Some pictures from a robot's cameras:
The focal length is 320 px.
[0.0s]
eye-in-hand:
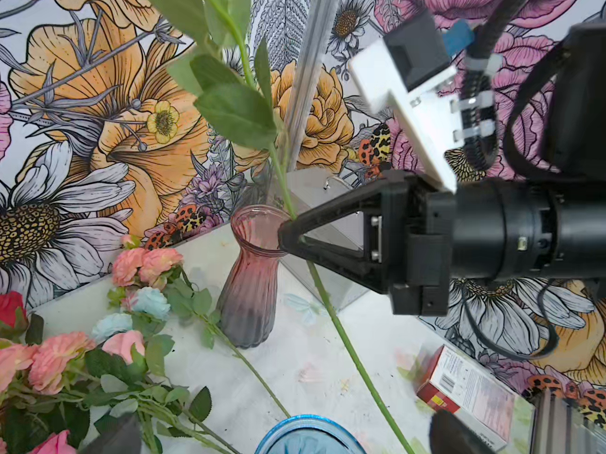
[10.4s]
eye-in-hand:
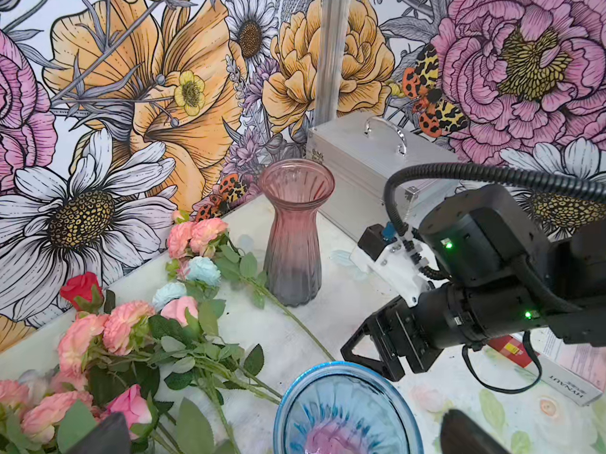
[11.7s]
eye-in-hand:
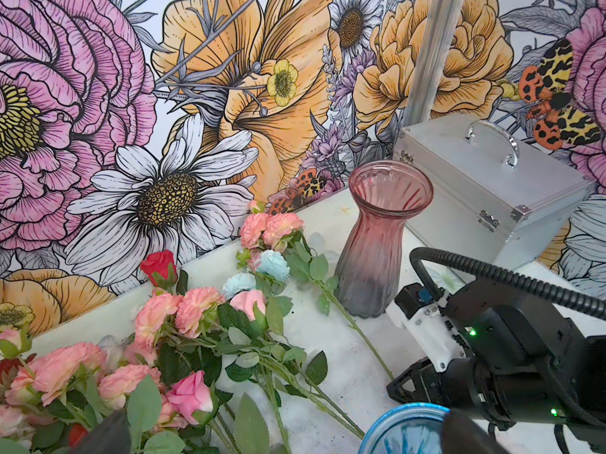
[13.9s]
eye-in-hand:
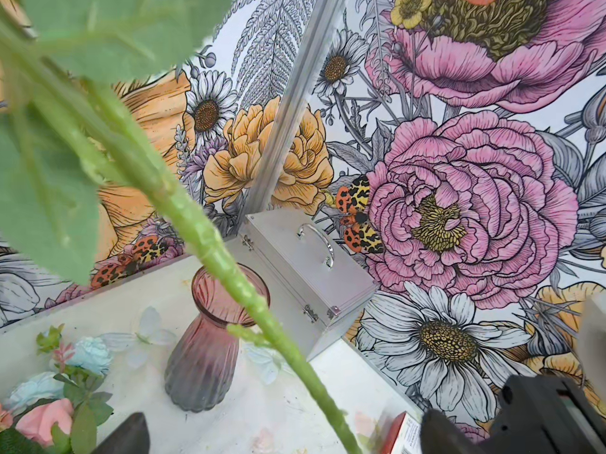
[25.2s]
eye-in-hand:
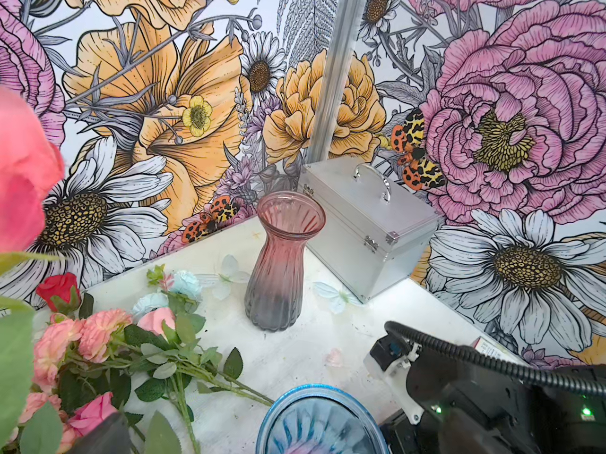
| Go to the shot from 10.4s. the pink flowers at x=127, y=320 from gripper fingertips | 39 centimeters |
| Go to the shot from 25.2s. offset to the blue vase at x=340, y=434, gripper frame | right 4 centimeters, down 16 centimeters, forward 11 centimeters |
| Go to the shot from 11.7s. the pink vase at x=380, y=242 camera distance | 41 centimeters |
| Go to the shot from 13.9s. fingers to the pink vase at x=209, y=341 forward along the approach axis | 25 centimeters |
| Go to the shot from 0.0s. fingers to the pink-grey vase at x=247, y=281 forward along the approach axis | 33 centimeters |
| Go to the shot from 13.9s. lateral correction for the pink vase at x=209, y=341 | left |
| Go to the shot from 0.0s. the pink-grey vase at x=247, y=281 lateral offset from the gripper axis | left 6 centimeters |
